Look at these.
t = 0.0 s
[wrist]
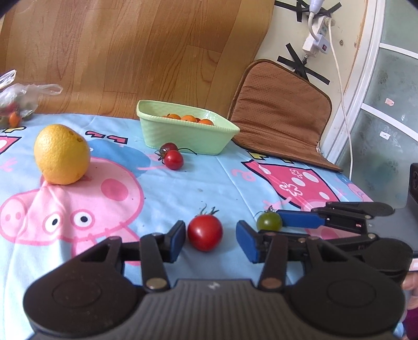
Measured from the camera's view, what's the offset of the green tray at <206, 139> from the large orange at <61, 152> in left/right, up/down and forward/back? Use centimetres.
right by 12.5 centimetres, then up by 3.9 centimetres, then forward by 16.9 centimetres
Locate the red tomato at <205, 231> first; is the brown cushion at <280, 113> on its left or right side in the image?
right
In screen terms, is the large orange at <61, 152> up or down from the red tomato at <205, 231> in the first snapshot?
up
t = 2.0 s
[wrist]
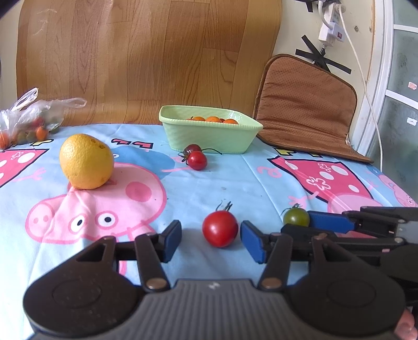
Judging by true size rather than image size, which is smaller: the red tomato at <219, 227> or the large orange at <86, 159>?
the red tomato
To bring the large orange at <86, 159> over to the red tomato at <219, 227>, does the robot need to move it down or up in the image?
down
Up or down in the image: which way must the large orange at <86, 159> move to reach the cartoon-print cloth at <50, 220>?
down
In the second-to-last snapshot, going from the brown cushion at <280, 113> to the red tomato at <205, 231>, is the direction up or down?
down
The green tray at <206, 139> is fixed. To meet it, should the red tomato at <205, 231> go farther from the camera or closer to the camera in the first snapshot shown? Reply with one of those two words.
farther
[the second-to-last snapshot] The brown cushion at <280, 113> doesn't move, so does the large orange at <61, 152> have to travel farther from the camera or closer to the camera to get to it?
farther
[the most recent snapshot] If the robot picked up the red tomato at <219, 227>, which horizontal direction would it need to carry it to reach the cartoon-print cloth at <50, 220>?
left
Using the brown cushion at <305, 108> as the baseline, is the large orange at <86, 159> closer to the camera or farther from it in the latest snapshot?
closer
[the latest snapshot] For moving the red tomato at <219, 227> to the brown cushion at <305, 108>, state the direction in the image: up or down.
up
